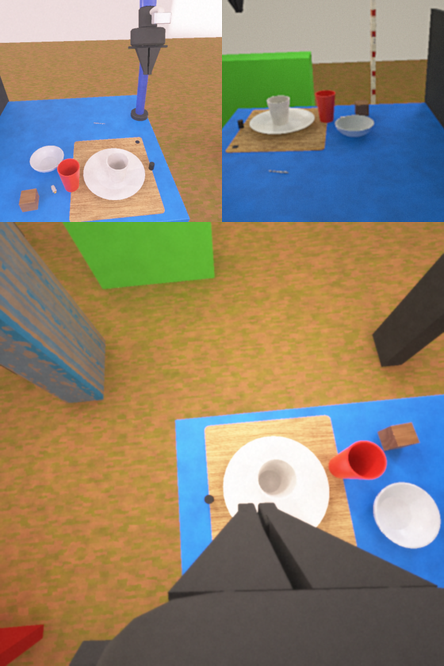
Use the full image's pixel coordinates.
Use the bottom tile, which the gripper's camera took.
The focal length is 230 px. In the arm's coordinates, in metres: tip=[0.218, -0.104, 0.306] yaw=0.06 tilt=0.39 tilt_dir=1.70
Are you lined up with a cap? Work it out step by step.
Cap: pixel (208, 498)
Going straight down, the gripper lands at: (235, 503)
Error right in the picture ≈ -0.057 m
Error up in the picture ≈ 0.011 m
Picture right, in the arm's axes = (cos(yaw), sin(yaw)) = (cos(0.06), sin(0.06)) = (0.998, 0.060)
Picture up, in the arm's axes = (-sin(yaw), cos(yaw)) = (-0.060, 0.998)
Move = error right · picture right + error up · picture up = -0.057 · (0.998, 0.060) + 0.011 · (-0.060, 0.998) = (-0.058, 0.008) m
Target = tip + move = (0.218, -0.104) + (-0.058, 0.008) = (0.160, -0.096) m
Distance to move = √((-0.058)² + 0.008²) = 0.059 m
Lined up (within 0.02 m)? 0.059 ≥ 0.02, so no
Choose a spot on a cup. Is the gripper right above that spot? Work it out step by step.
Cup: pixel (360, 461)
Going straight down, the gripper lands at: (235, 503)
Error right in the picture ≈ 0.263 m
Error up in the picture ≈ 0.080 m
Picture right, in the arm's axes = (cos(yaw), sin(yaw)) = (cos(0.06), sin(0.06)) = (0.998, 0.060)
Picture up, in the arm's axes = (-sin(yaw), cos(yaw)) = (-0.060, 0.998)
Move = error right · picture right + error up · picture up = 0.263 · (0.998, 0.060) + 0.080 · (-0.060, 0.998) = (0.258, 0.096) m
Target = tip + move = (0.218, -0.104) + (0.258, 0.096) = (0.476, -0.008) m
Distance to move = √(0.258² + 0.096²) = 0.275 m
Lined up (within 0.02 m)? 0.275 ≥ 0.02, so no
